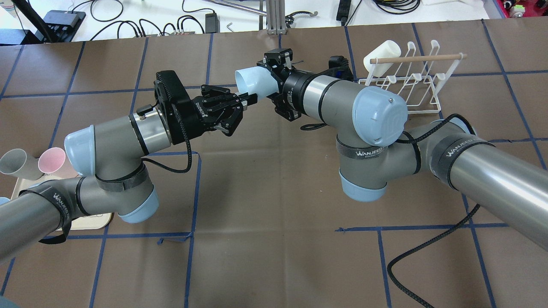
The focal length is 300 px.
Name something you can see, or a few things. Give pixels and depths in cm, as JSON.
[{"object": "white ikea cup", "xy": [387, 48], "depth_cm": 81.7}, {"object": "grey cup", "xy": [15, 162], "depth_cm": 85.9}, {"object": "aluminium frame post", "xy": [275, 9], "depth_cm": 97.1}, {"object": "black power adapter", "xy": [212, 23], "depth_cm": 120.2}]
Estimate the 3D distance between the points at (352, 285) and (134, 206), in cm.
52.7
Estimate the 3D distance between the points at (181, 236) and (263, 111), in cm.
43.7
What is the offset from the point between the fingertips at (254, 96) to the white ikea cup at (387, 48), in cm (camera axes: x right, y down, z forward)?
34.9, -17.2, 21.3
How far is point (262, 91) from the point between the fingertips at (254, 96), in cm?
2.0
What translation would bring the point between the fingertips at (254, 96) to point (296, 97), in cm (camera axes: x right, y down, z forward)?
7.8, 1.9, -9.5
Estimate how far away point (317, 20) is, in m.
1.200
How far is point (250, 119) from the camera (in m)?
0.938
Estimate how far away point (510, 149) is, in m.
0.849
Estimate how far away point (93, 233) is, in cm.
81.1
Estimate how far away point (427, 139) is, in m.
0.472
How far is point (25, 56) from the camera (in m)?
1.098
